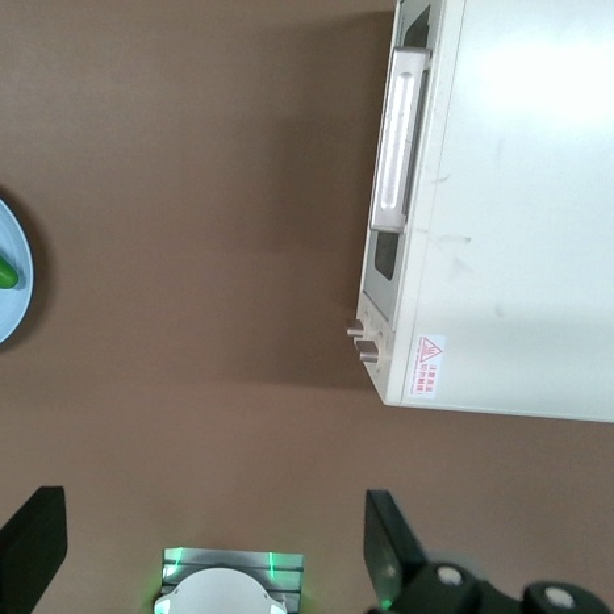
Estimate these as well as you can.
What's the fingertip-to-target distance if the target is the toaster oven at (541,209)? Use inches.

Approximately 13.4 in.

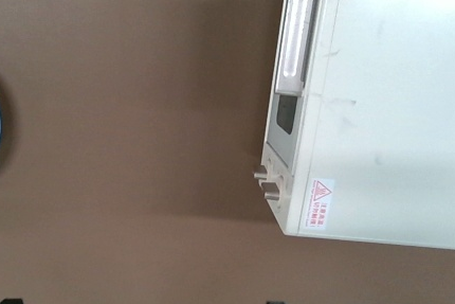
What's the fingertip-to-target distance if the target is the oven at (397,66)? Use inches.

Approximately 13.1 in.

